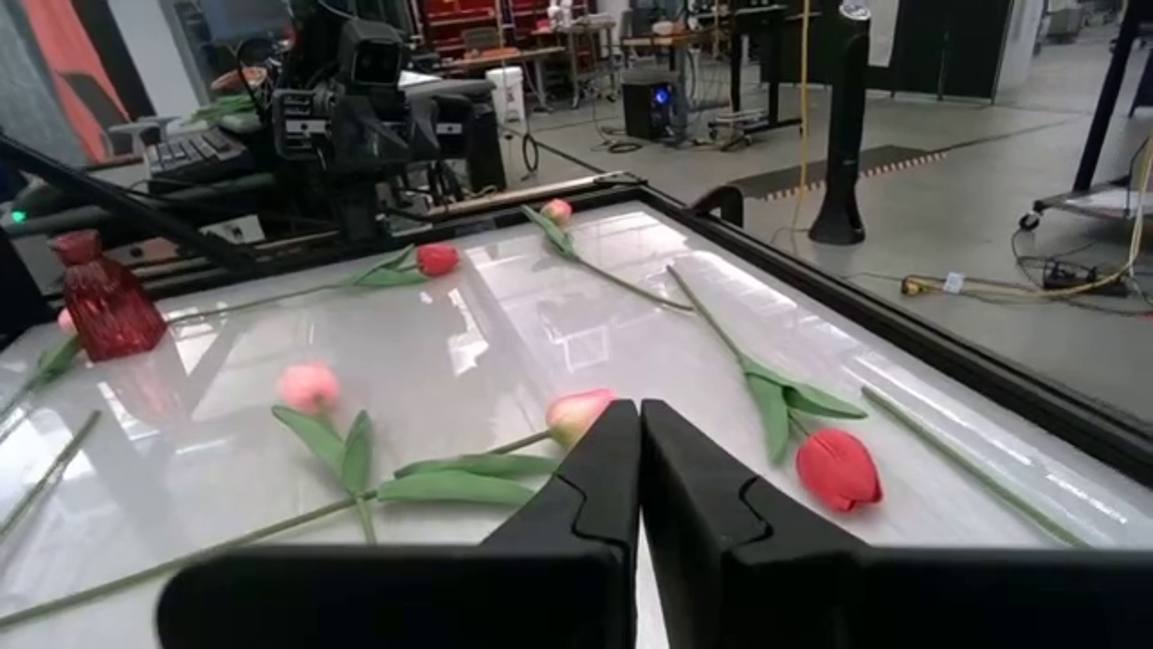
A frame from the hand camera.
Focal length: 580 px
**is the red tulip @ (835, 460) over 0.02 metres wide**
yes

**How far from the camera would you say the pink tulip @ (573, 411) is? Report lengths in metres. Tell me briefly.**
The pink tulip @ (573, 411) appears at a camera distance of 0.338 metres.

